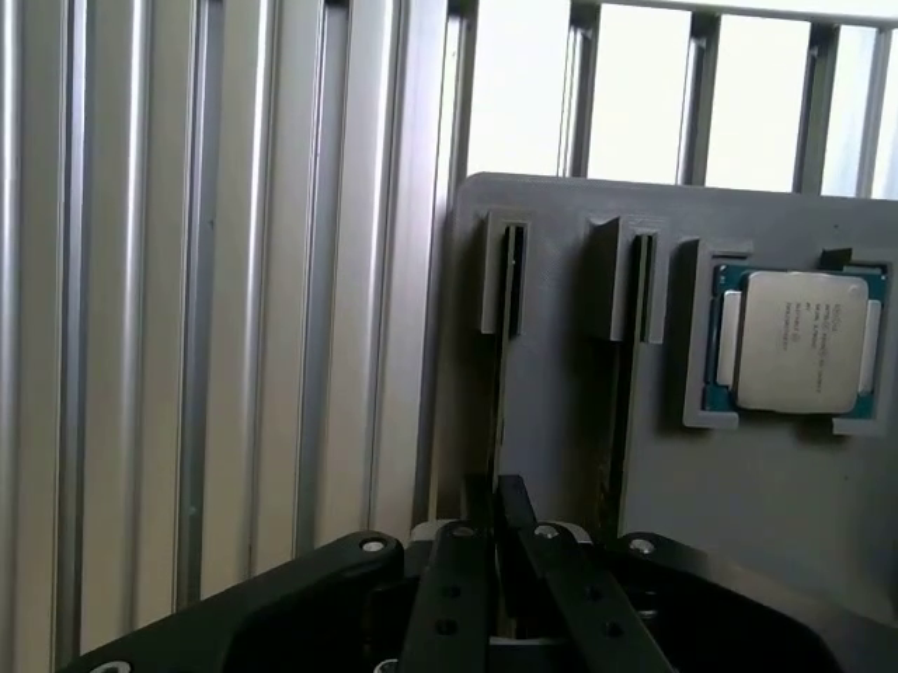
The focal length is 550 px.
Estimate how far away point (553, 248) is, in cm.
17.5
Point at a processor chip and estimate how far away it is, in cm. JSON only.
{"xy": [803, 318], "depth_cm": 16.3}
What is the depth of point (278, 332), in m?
0.183
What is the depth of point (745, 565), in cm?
18.3
